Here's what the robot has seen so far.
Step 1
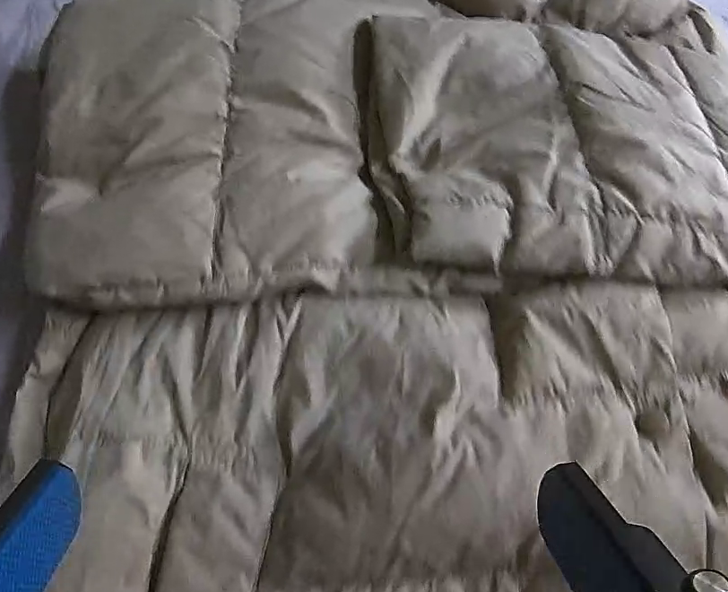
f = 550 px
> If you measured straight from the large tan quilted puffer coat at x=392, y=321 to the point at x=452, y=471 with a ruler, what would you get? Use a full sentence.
As the crow flies, the large tan quilted puffer coat at x=392, y=321 to the point at x=452, y=471 is 2.6 inches.
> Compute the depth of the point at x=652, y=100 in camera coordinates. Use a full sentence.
Looking through the camera, the point at x=652, y=100 is about 10.4 inches away.
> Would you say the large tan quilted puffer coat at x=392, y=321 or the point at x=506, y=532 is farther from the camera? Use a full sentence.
Comparing the point at x=506, y=532 and the large tan quilted puffer coat at x=392, y=321, the more distant object is the large tan quilted puffer coat at x=392, y=321.
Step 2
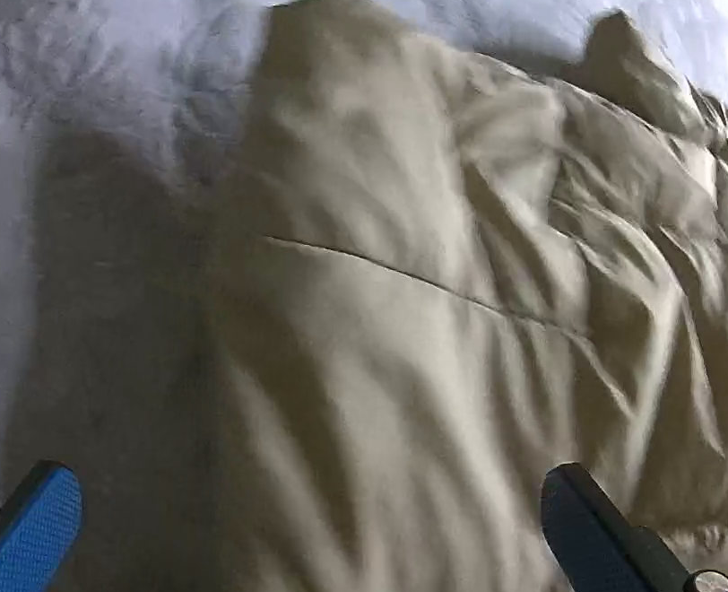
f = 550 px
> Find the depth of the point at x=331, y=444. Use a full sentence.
As far as I can tell, the point at x=331, y=444 is 5.0 inches from the camera.
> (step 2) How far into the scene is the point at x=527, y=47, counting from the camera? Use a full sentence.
The point at x=527, y=47 sits 10.8 inches from the camera.
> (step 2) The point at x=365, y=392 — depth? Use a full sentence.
The point at x=365, y=392 lies at roughly 5.1 inches from the camera.
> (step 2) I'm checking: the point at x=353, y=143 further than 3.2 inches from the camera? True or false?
True.
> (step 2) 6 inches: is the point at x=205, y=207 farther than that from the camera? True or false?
True.
